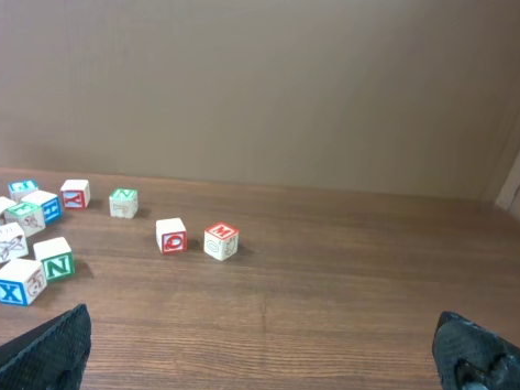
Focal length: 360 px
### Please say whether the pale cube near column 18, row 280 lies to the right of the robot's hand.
No.

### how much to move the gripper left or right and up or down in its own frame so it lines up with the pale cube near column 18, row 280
0.221 meters to the left / 0.129 meters down.

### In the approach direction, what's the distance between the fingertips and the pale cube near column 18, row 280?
0.184 meters.

